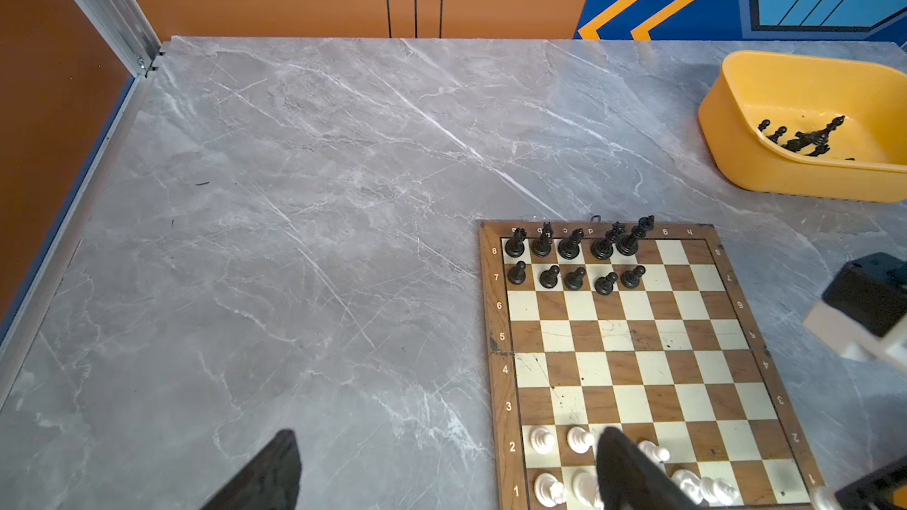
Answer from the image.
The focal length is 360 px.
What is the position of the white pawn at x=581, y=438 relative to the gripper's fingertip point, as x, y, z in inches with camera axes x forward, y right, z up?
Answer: (6.3, 3.7, -3.1)
